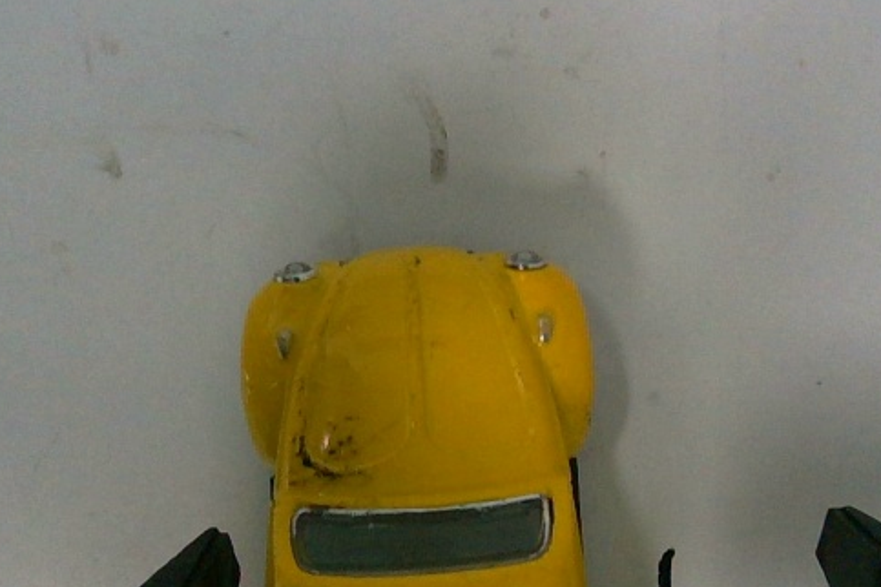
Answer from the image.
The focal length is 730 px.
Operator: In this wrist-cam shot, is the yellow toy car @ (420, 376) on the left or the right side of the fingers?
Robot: The answer is left.
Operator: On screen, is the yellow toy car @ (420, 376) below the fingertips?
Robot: No.
